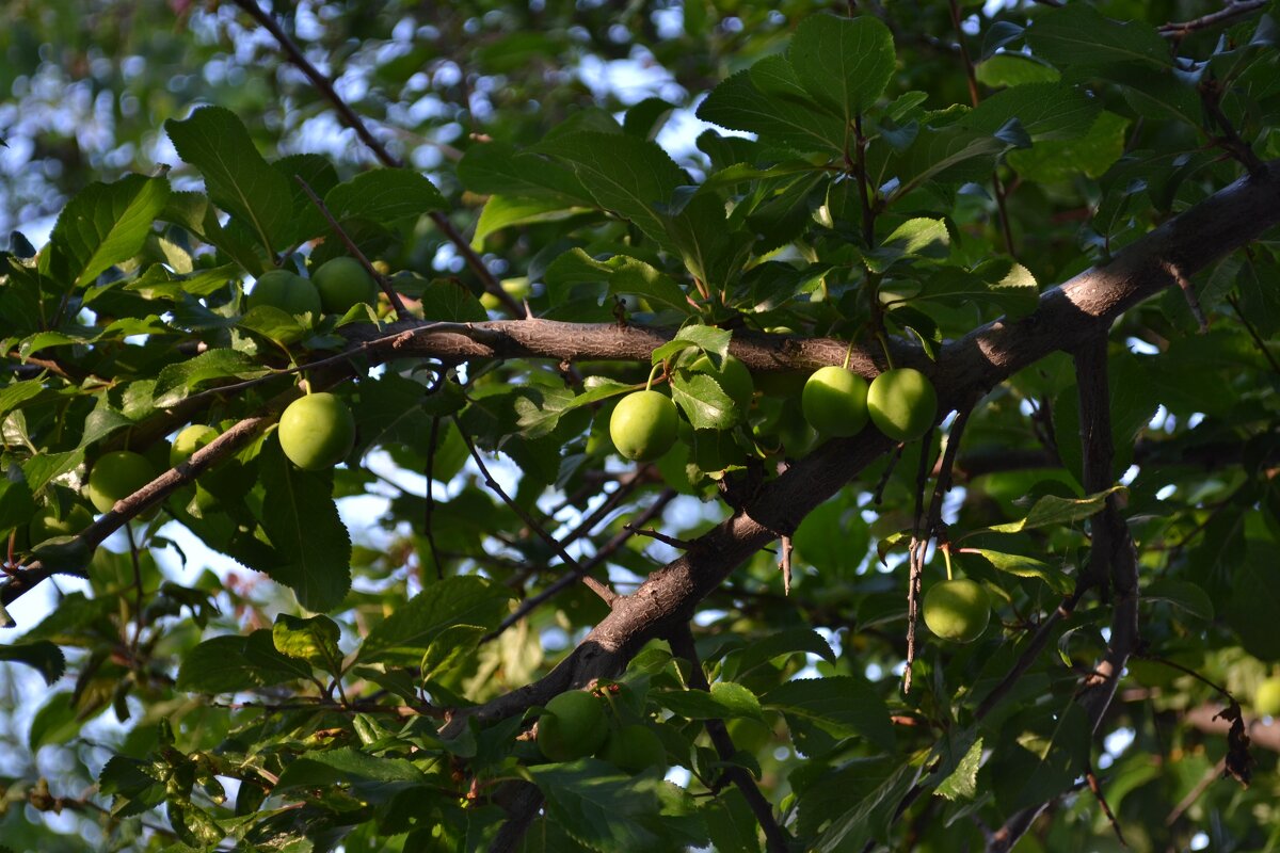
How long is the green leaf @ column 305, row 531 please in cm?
The estimated length of the green leaf @ column 305, row 531 is 7.0 cm.
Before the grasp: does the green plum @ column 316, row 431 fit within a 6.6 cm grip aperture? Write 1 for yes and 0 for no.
1
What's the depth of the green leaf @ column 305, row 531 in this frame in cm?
Judging by eye, the green leaf @ column 305, row 531 is 70.5 cm from the camera.
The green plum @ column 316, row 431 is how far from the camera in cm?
The green plum @ column 316, row 431 has a depth from the camera of 62.5 cm.
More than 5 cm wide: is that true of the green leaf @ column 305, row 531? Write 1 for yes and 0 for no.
0
